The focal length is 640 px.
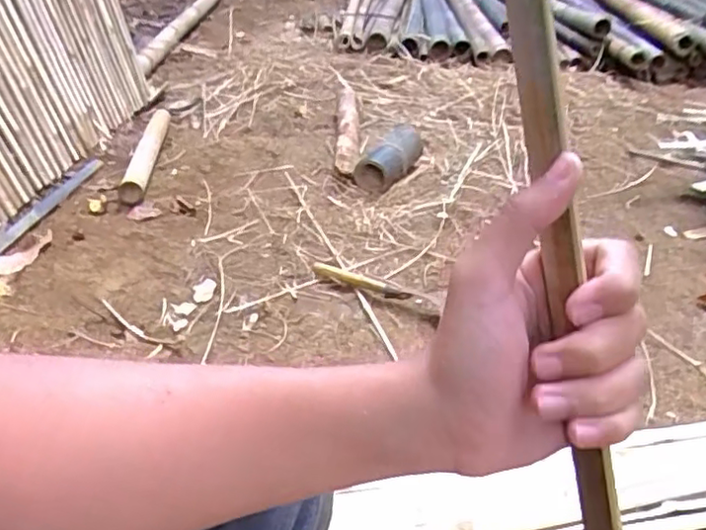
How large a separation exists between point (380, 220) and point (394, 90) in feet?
3.182

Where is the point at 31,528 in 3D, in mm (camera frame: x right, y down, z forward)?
(-136, 111, 271)

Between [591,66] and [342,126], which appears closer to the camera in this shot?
[342,126]

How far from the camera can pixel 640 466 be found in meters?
0.863

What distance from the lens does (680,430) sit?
0.926m

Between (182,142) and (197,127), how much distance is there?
0.539ft

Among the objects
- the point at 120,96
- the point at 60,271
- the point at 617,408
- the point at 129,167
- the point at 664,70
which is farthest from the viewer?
the point at 664,70

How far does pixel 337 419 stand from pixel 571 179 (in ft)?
0.455

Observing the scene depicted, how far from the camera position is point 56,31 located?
1868 millimetres

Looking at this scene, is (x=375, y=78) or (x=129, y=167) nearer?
(x=129, y=167)

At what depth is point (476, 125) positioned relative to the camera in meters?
1.973

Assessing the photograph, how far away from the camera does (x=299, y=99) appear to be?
83.58 inches

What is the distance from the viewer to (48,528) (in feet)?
0.896

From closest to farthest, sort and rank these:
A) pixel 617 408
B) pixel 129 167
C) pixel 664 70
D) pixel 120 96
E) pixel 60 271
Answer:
pixel 617 408 < pixel 60 271 < pixel 129 167 < pixel 120 96 < pixel 664 70

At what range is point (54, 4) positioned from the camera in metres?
1.864

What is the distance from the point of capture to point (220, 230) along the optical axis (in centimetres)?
146.7

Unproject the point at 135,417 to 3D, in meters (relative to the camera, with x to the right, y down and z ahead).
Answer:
(-0.095, 0.067, 0.282)

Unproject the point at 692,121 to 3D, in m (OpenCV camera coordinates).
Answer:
(1.114, -0.471, 2.107)

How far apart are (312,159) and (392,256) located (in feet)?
1.661

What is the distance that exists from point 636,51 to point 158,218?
1.941 metres

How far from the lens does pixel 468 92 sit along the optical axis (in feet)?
6.957

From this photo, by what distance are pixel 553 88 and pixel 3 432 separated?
0.282 m

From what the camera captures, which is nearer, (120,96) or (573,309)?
(573,309)
